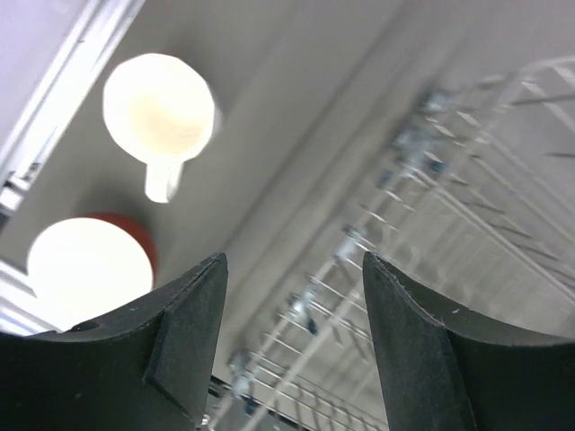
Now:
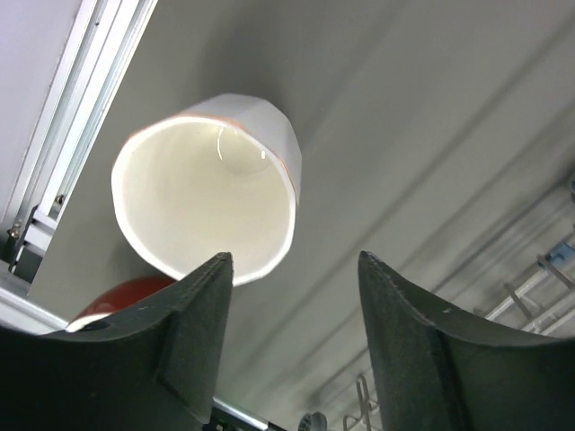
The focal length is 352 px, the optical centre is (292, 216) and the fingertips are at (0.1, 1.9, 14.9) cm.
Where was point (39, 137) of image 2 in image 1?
[24, 118]
